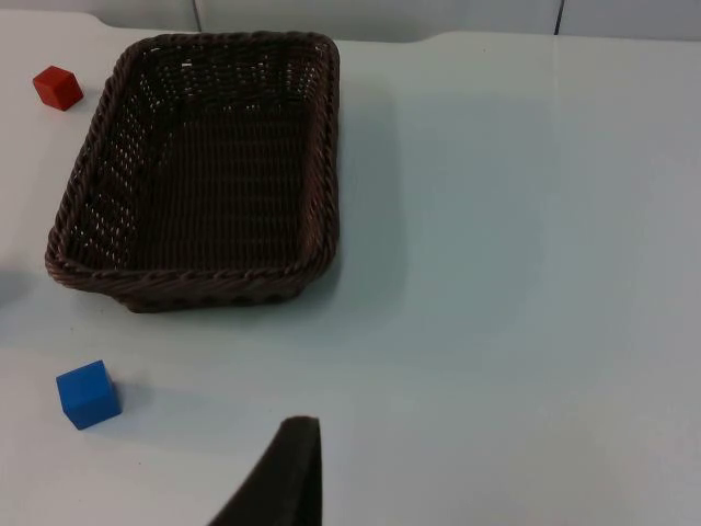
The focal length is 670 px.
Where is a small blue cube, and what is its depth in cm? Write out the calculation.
Location: (89, 396)
Edge pixels: (77, 368), (98, 422)
Size in pixels = √((98 - 77)² + (422 - 368)²) = 58 px
Actual size ≈ 3.7 cm
Distance = focal length × actual size / size in pixels = 670 × 3.7 / 58 = 42.7 cm
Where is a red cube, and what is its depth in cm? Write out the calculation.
Location: (58, 87)
Edge pixels: (39, 97), (76, 79)
Size in pixels = √((76 - 39)² + (97 - 79)²) = 41 px
Actual size ≈ 3.9 cm
Distance = focal length × actual size / size in pixels = 670 × 3.9 / 41 = 63.7 cm
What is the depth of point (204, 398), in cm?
44.2
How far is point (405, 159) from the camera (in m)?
0.592
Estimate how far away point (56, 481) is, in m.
0.409
